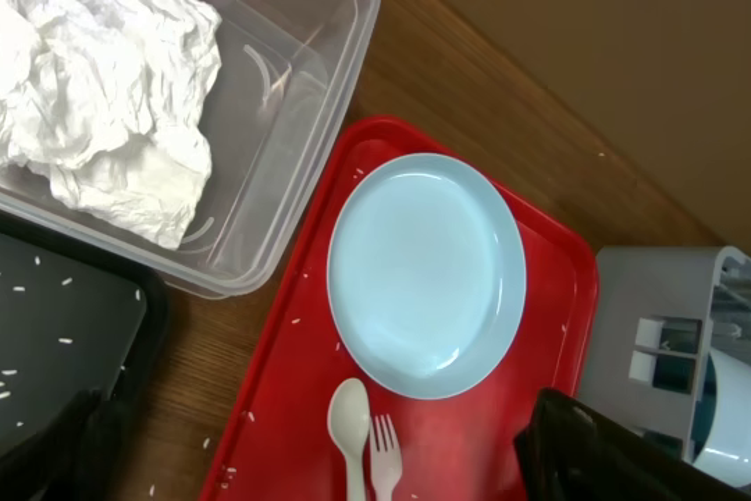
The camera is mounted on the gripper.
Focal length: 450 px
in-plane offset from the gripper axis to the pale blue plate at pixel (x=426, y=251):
right 8 centimeters, then down 9 centimeters
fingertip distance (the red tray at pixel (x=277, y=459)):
23 centimeters
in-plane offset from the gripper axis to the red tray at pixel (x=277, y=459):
left 3 centimeters, then down 19 centimeters
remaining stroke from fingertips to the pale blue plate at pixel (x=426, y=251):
25 centimeters
